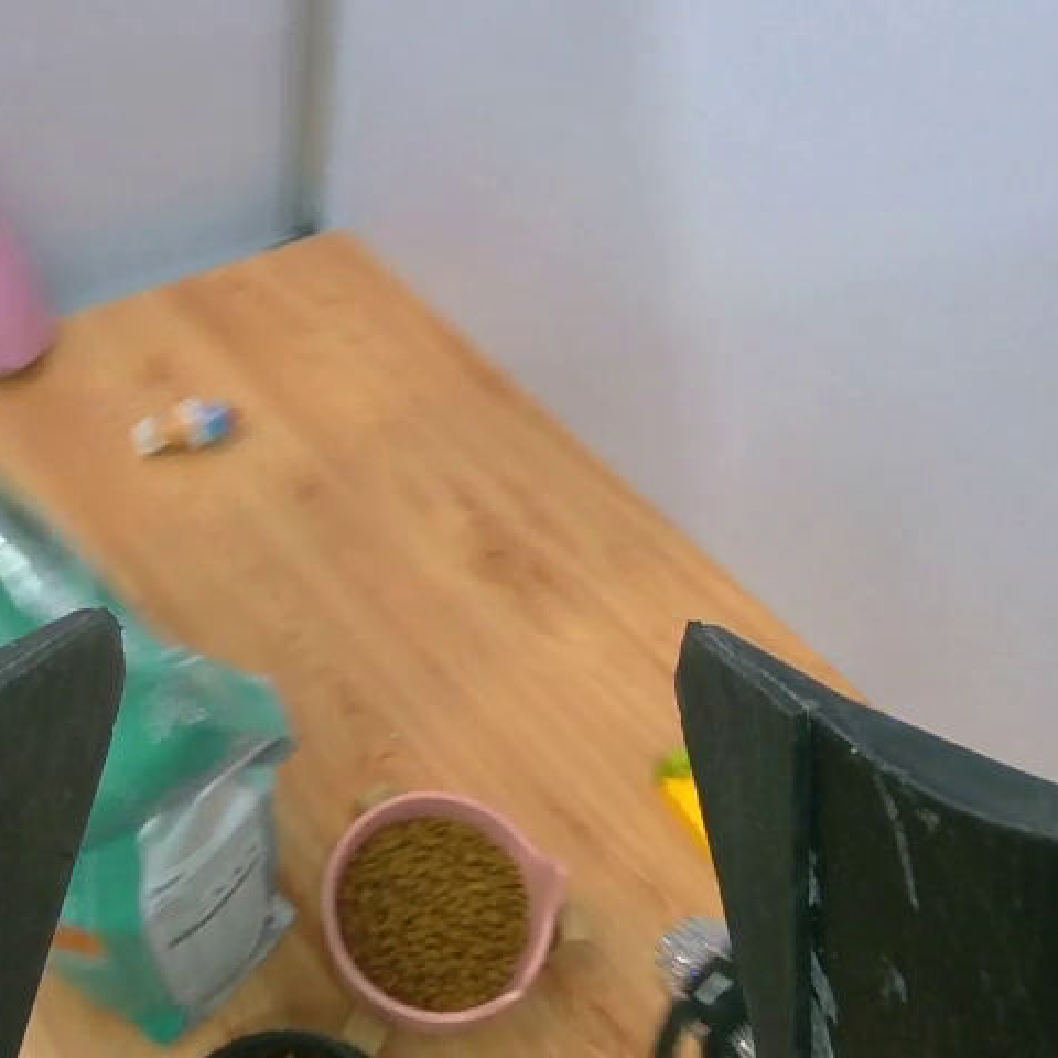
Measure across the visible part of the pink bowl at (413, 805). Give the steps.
Physical size ~ 12.7 cm
Edge pixels: (340, 843), (531, 981)
Apparent size = sqrt((531 - 340)**2 + (981 - 843)**2) = 236 px
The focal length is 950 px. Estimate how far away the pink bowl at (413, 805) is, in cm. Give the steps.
Distance = focal length * physical size / apparent size = 950 * 12.7 / 236 = 51.1 cm
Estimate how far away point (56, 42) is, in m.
0.749
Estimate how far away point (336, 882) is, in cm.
52.4
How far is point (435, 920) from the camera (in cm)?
52.4
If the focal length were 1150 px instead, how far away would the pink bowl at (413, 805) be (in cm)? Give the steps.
Distance = focal length * physical size / apparent size = 1150 * 12.7 / 236 = 61.9 cm
